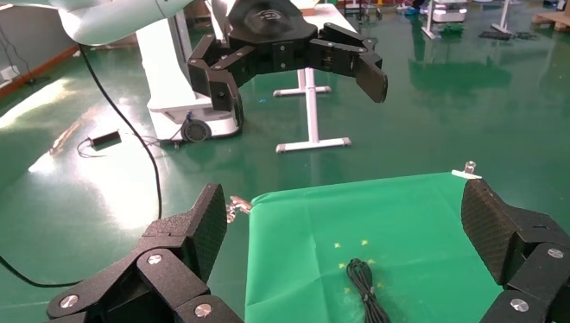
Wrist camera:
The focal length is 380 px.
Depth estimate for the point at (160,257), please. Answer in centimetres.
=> 10.2
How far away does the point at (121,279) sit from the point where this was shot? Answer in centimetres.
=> 9.9
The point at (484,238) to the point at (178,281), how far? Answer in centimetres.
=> 9.9
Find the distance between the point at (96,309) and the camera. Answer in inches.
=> 3.6
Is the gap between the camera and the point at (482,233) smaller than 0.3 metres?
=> yes
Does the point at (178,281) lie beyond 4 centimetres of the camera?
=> yes
